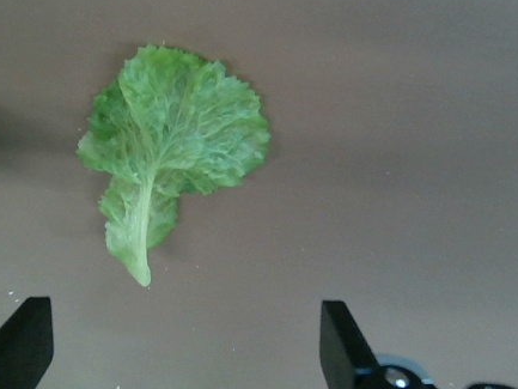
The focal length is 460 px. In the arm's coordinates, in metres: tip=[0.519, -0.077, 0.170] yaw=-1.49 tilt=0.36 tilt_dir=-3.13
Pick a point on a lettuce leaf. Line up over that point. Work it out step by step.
Lettuce leaf: pixel (176, 127)
Where the gripper would land: (207, 130)
Gap right in the image ≈ -0.020 m
Gap up in the image ≈ 0.003 m
Image right, in the arm's axes = (cos(yaw), sin(yaw)) = (cos(-1.49), sin(-1.49)) = (0.081, -0.997)
Image up, in the arm's axes = (-sin(yaw), cos(yaw)) = (0.997, 0.081)
Move = gap right × image right + gap up × image up = -0.020 × (0.081, -0.997) + 0.003 × (0.997, 0.081) = (0.001, 0.020) m
Goal = tip + move = (0.519, -0.077) + (0.001, 0.020) = (0.520, -0.057) m
Length of the move = √(0.001² + 0.020²) = 0.02002 m
Lined up before the move (within 0.02 m)? 0.02002 ≥ 0.02, so no
